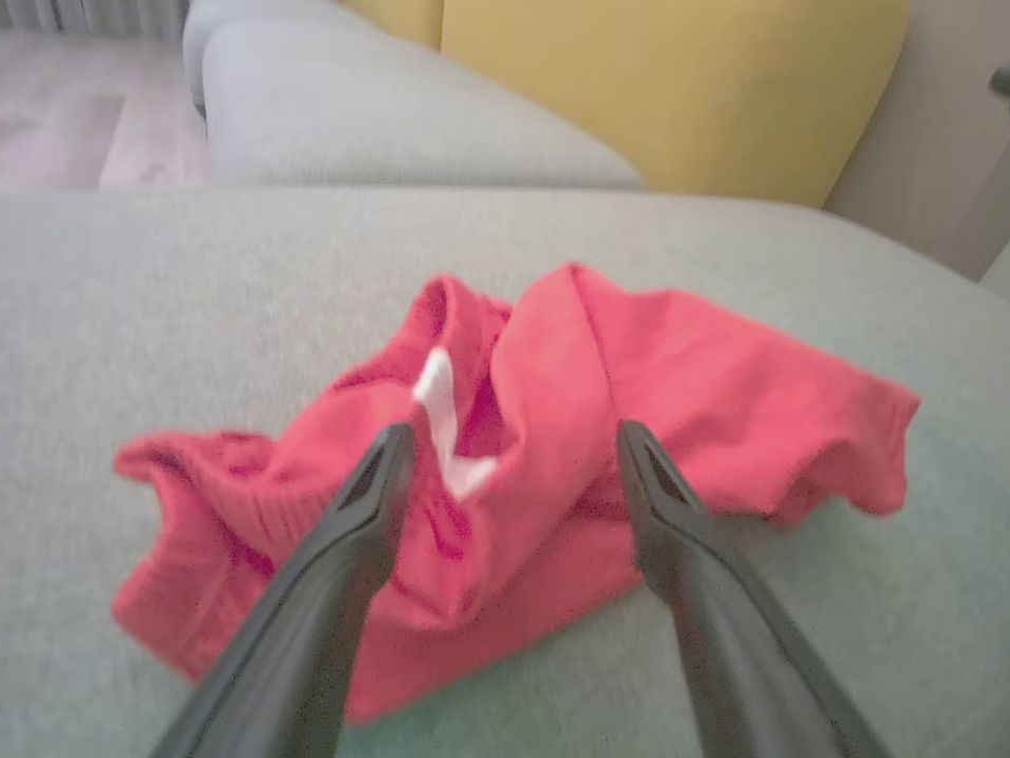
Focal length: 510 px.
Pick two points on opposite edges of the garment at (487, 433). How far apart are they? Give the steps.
Physical span: about 11.8 cm
Opposite edges: (428, 284), (562, 624)
Apparent span = sqrt((562 - 428)^2 + (624 - 284)^2) = 365 px
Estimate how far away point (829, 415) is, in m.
0.152
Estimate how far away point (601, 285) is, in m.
0.191
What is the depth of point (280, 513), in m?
0.109
